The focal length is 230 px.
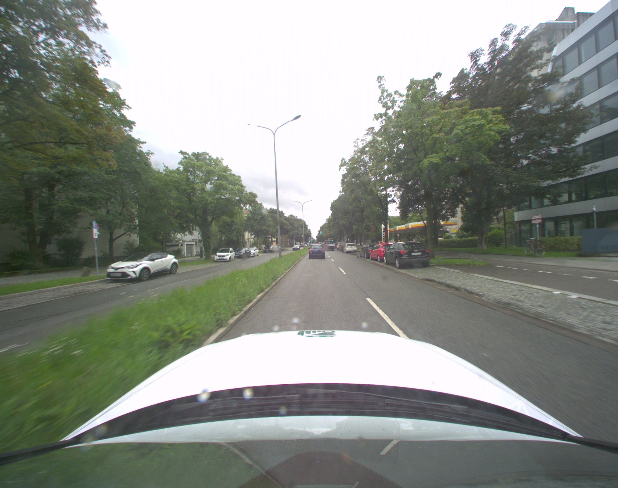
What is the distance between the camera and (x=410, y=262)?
12.8 meters

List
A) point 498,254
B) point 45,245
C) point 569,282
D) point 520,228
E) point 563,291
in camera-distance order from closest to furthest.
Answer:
1. point 563,291
2. point 569,282
3. point 498,254
4. point 45,245
5. point 520,228

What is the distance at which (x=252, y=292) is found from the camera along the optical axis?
19.8 ft

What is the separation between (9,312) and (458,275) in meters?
15.2

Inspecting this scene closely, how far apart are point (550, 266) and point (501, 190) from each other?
14.6 m

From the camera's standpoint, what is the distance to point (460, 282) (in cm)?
853

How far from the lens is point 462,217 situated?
102 ft

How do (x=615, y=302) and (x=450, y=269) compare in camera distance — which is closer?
(x=615, y=302)

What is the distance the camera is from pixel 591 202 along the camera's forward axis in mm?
21183

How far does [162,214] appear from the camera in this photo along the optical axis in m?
26.7

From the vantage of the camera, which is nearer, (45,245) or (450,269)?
(450,269)

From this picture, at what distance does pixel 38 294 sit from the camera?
31.2ft

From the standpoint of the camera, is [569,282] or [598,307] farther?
[569,282]

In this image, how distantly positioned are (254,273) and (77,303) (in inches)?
225

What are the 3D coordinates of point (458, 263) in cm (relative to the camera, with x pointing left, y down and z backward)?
(-788, 112, -1256)

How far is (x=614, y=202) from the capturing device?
19.5m

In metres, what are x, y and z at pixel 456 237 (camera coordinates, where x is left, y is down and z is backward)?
(-24.15, -0.87, -38.88)

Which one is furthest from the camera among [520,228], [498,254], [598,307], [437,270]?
[520,228]

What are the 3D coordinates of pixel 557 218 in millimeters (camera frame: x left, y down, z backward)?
(-25664, -2549, -24294)

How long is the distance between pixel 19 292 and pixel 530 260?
76.8 ft

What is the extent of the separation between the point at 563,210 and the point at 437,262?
21.5 metres

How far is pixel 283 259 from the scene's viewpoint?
1593cm

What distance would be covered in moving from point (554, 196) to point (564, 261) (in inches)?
421
